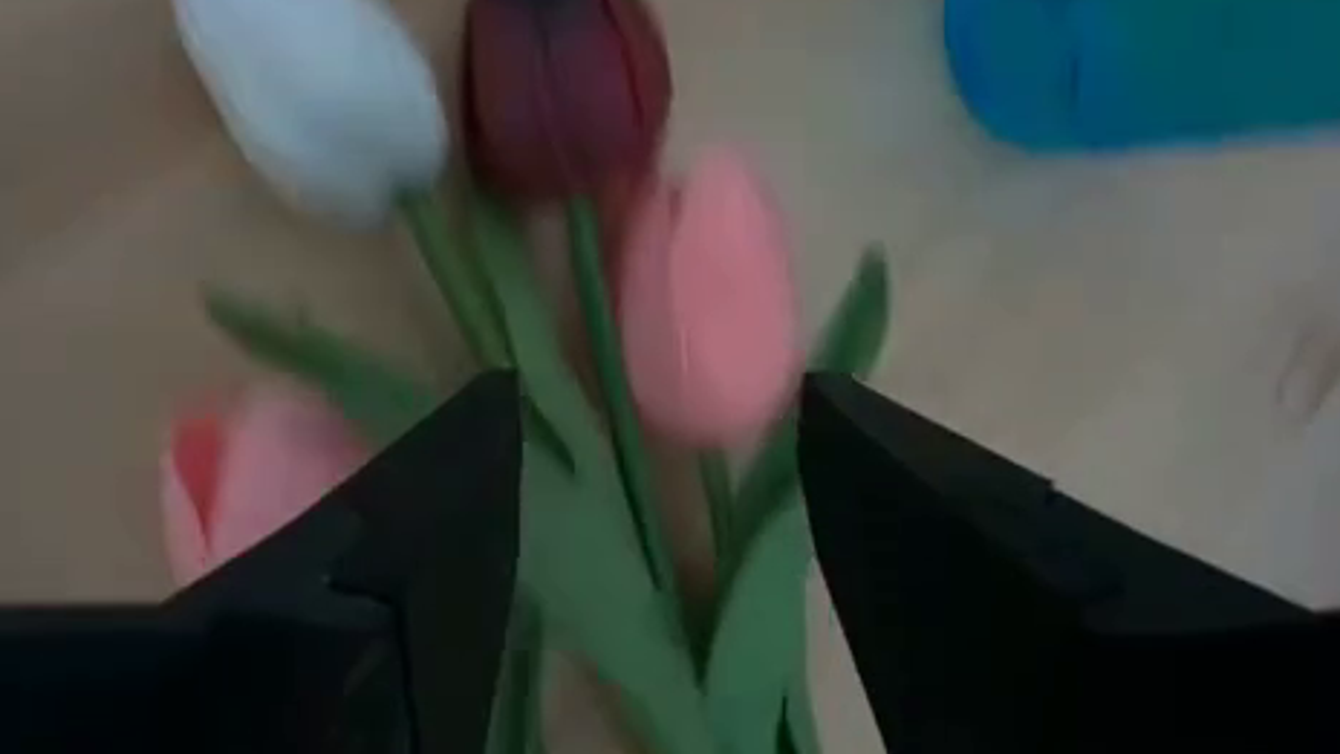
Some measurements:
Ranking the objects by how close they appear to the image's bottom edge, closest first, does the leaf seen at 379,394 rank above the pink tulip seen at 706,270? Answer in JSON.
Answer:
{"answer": "yes"}
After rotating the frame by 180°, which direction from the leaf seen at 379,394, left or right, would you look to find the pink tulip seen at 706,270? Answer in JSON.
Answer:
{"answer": "left"}
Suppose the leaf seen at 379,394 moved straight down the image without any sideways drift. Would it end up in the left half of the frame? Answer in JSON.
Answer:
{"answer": "yes"}
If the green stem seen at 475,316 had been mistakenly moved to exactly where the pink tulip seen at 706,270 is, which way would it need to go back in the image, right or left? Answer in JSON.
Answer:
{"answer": "left"}
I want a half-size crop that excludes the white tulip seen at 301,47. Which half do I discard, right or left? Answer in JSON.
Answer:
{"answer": "left"}
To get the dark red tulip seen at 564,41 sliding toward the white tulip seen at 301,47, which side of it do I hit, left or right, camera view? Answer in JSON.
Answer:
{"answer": "right"}
